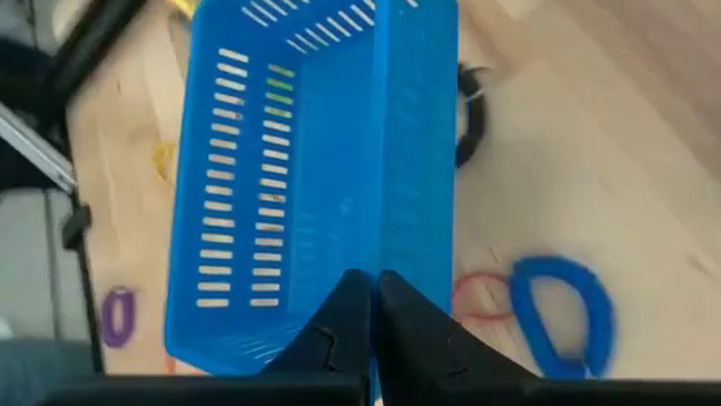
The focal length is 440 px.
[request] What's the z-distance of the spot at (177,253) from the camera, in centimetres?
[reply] Roughly 17.4 cm
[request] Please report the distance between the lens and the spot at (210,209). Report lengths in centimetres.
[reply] Roughly 18.4 cm
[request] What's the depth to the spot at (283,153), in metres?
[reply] Roughly 0.205 m
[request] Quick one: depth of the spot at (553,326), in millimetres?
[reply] Roughly 201 mm
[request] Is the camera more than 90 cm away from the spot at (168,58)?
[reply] No
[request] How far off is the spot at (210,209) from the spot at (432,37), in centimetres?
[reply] Roughly 11.1 cm
